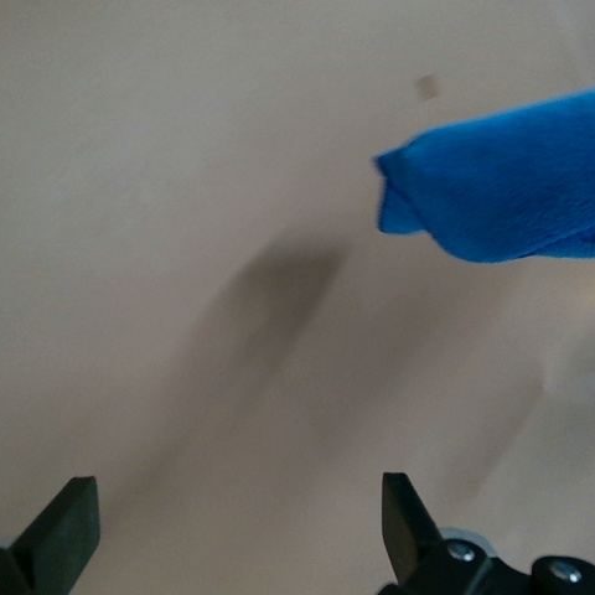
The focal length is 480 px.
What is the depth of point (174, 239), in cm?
39.3
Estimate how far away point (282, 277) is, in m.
0.44
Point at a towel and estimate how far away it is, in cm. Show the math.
Pixel: (562, 176)
Opposite edges: (520, 107), (528, 256)
Size in the image = sqrt((528 - 520)^2 + (256 - 107)^2) = 149 px
Actual size: about 8.1 cm
Distance = focal length * actual size / size in the image = 480 * 8.1 / 149 = 26.1 cm
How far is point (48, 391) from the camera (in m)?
0.35
